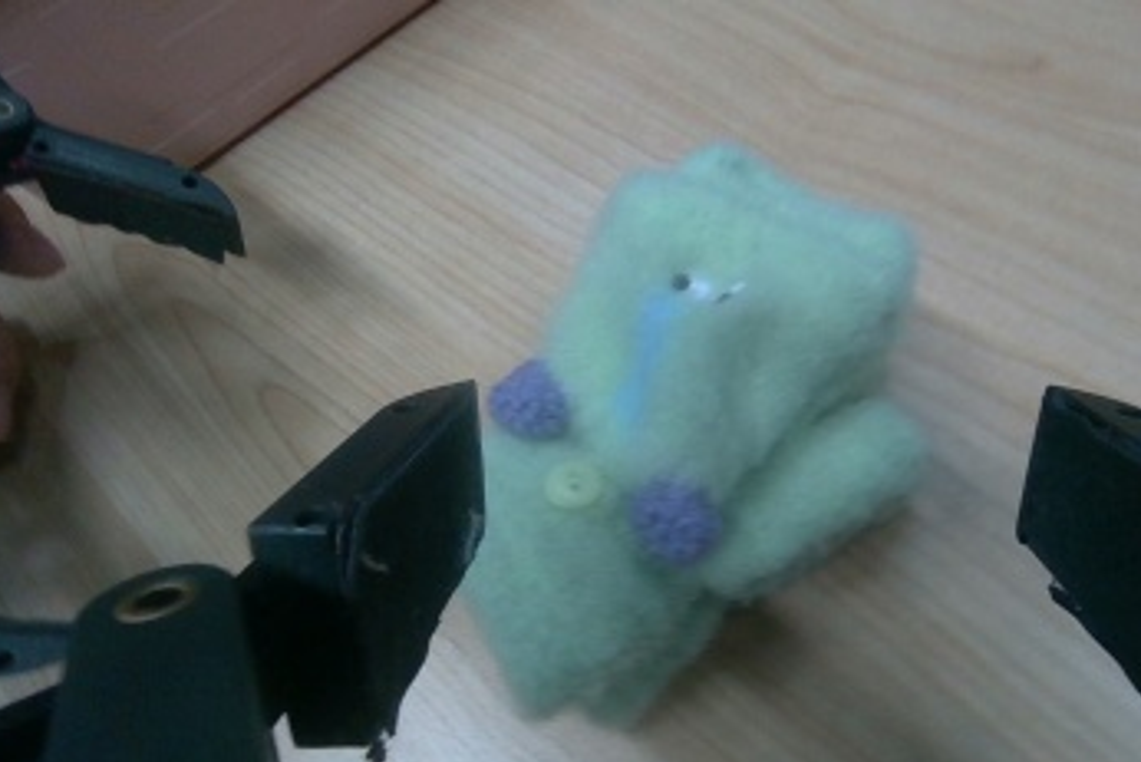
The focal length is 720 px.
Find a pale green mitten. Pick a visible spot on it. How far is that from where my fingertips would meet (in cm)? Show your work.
Where the fingertips would meet: pixel (738, 437), depth ~ 11.2 cm
Pale green mitten: pixel (700, 446), depth ~ 13.0 cm
Forward = object depth - fingertip depth = 13.0 - 11.2 = 1.8 cm
Right of the fingertips ~ -0.5 cm
Down from the fingertips ~ 0.3 cm
Distance = sqrt(forward**2 + right**2 + down**2) = sqrt(1.8**2 + (-0.5)**2 + 0.3**2) = 1.9 cm
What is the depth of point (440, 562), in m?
0.084
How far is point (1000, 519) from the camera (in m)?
0.158
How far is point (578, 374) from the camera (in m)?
0.145
